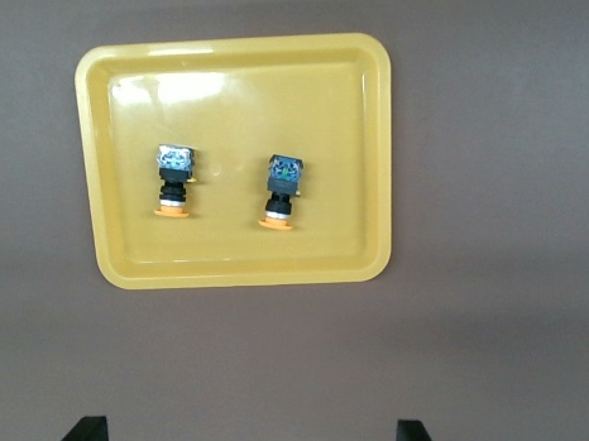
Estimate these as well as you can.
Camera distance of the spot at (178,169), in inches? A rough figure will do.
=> 21 inches
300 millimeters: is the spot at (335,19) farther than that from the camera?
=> yes
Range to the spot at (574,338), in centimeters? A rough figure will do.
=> 58 centimeters
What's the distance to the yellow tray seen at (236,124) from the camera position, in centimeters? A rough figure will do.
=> 56 centimeters
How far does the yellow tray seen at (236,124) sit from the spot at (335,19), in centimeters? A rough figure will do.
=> 15 centimeters
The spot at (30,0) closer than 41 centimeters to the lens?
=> no
